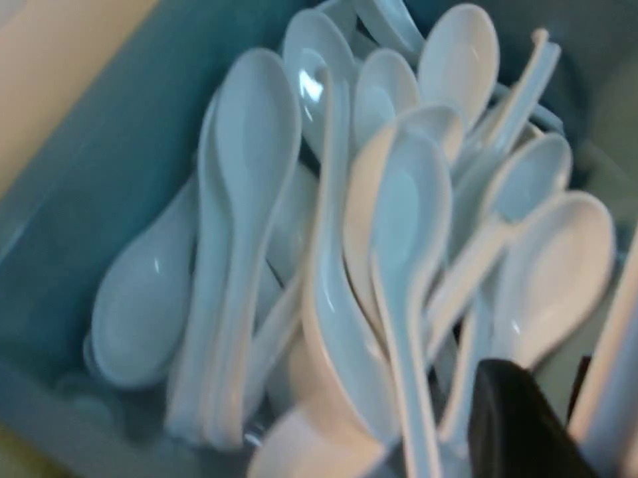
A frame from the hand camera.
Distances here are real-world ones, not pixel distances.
Please determine how far apart the point at (359, 355) and the point at (626, 58) are. Round it. Tell me briefly.
It comes to 0.17 m.
Please determine how far apart the point at (44, 67) and the point at (512, 37) are. Round it. Tell me briefly.
It comes to 0.21 m.
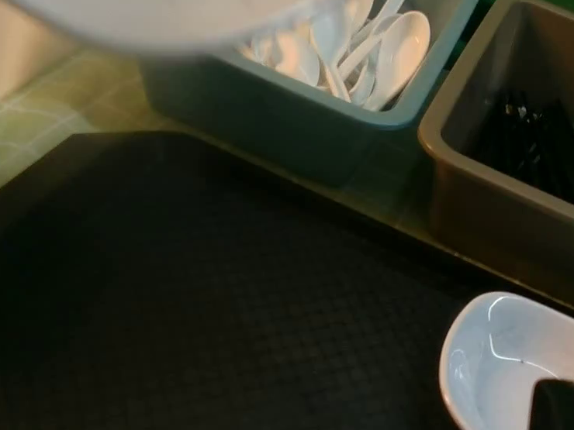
Please determine how far apart the point at (124, 159) and the point at (29, 134) are. Round it. Tell me briefly.
It comes to 0.07 m.
Please determine how far apart the point at (478, 412) and the point at (150, 390) are. Round it. Tell me briefly.
It comes to 0.18 m.
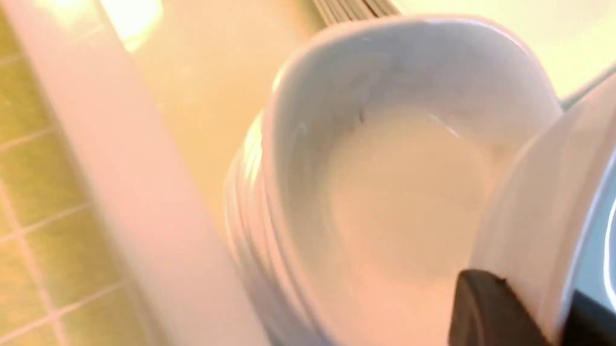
Please determine how far apart the point at (600, 52) and the point at (328, 56) are. Round it. Tell me briefly.
It comes to 0.18 m.
Please determine how far apart the point at (530, 3) and the point at (505, 106) are. Round it. Tell me briefly.
It comes to 0.11 m.
